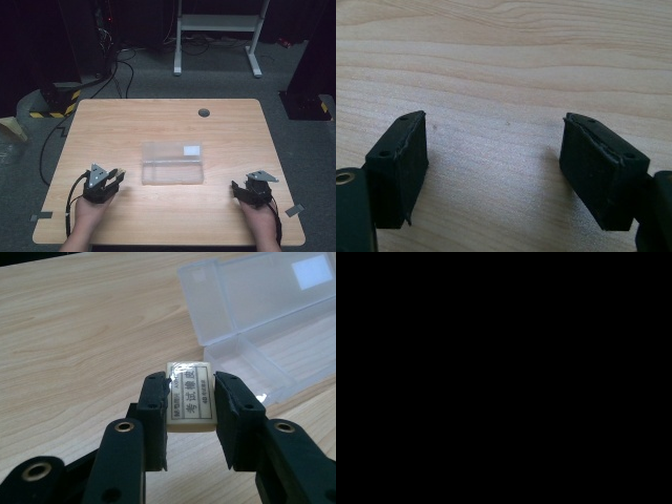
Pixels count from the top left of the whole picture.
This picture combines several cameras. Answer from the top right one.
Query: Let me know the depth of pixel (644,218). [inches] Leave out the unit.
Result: 2.7
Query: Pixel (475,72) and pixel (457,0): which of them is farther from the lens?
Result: pixel (457,0)
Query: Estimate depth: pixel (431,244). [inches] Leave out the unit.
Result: 3.6
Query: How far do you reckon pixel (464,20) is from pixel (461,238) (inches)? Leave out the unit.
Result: 4.7
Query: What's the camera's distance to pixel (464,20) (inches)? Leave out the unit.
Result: 5.9
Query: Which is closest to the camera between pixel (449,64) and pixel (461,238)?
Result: pixel (461,238)
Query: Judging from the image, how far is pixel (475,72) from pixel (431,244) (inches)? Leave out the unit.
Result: 3.3
